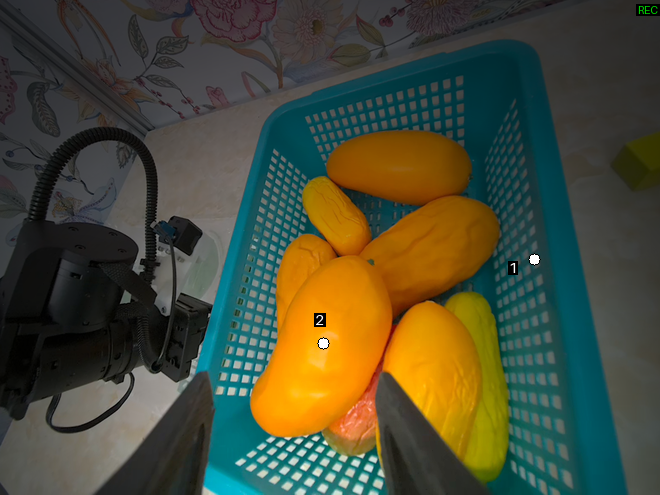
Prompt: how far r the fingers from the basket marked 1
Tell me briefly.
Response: Estimated at 18.3 centimeters.

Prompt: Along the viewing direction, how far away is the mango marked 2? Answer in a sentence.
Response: I'd say 19.9 centimeters.

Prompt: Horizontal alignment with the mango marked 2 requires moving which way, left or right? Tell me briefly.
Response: Right, judging by the image.

